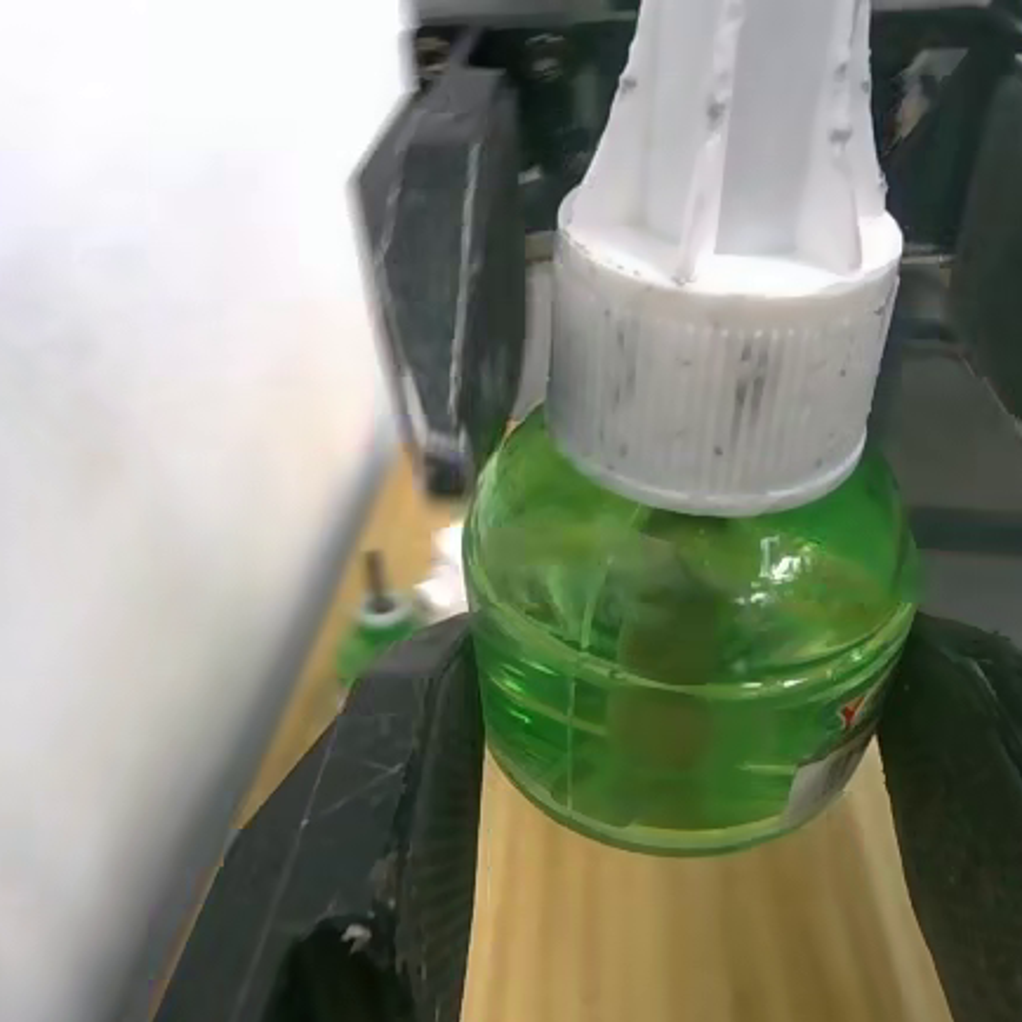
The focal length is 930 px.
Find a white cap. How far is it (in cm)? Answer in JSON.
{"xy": [728, 246], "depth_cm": 6.3}
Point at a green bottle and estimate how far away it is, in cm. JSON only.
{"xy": [691, 571], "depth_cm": 7.2}
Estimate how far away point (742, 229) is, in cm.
6.3
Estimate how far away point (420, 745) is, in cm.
7.0
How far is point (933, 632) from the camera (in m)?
0.081
